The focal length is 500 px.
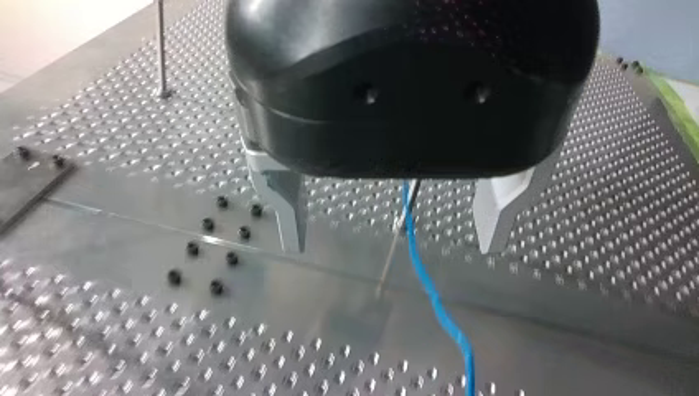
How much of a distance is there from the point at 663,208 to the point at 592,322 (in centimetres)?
24.0

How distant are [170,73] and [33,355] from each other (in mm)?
388

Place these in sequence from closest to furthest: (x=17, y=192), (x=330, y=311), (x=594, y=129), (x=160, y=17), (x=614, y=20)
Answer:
1. (x=330, y=311)
2. (x=17, y=192)
3. (x=160, y=17)
4. (x=594, y=129)
5. (x=614, y=20)

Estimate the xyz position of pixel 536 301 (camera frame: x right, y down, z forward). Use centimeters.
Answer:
(14.8, 7.4, 40.6)

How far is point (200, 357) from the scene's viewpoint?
31.2 cm

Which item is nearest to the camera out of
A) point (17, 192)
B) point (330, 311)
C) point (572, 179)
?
point (330, 311)

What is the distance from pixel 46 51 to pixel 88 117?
0.18 meters

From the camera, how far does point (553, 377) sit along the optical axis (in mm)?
349

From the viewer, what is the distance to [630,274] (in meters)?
0.46

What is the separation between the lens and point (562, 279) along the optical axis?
432mm

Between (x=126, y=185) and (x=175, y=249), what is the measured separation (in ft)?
0.29

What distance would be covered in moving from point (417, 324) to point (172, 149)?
0.28m

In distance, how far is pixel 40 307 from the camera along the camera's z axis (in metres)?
0.32

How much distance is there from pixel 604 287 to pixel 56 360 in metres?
0.41

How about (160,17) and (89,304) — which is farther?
(160,17)

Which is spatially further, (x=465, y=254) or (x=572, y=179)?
(x=572, y=179)

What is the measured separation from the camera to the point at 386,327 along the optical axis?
14.04 inches

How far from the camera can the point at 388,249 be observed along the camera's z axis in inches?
16.61

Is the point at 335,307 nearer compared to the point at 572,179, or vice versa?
the point at 335,307

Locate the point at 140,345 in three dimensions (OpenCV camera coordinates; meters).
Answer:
(-0.131, 0.084, 0.311)

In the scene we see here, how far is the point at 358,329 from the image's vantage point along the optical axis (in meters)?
0.35

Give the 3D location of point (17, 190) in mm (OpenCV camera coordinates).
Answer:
(-261, -14, 389)

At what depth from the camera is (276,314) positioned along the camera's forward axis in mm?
348
